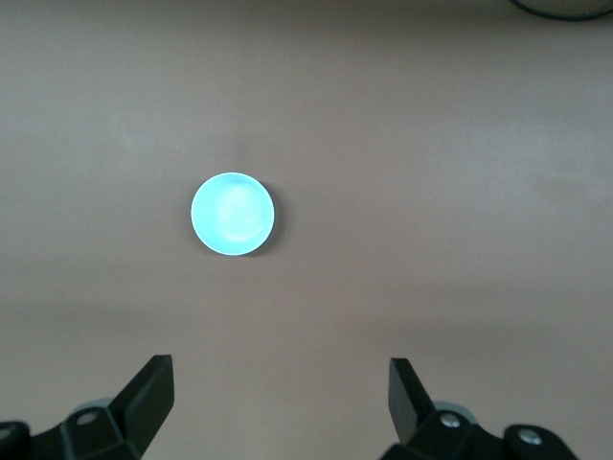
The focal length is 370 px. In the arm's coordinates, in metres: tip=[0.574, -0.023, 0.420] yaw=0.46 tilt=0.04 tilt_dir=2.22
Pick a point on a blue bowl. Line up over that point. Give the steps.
Blue bowl: pixel (233, 210)
Going straight down, the gripper lands at: (301, 250)
Gap right in the image: about -0.104 m
Gap up in the image: about 0.064 m
Image right, in the arm's axes = (cos(yaw), sin(yaw)) = (cos(0.46), sin(0.46)) = (0.896, 0.444)
Image up, in the arm's axes = (-sin(yaw), cos(yaw)) = (-0.444, 0.896)
Move = gap right * image right + gap up * image up = -0.104 * (0.896, 0.444) + 0.064 * (-0.444, 0.896) = (-0.122, 0.011) m
New position = tip + move = (0.574, -0.023) + (-0.122, 0.011) = (0.452, -0.012) m
Length of the move = sqrt((-0.122)^2 + 0.011^2) = 0.122 m
Lined up to begin with (within 0.02 m)? 0.122 >= 0.02, so no
